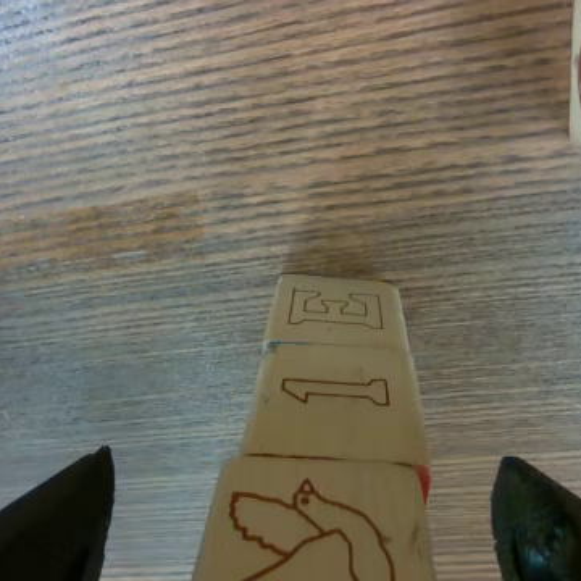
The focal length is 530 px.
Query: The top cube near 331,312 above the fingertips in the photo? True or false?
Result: True
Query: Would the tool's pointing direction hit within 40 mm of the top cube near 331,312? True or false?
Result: True
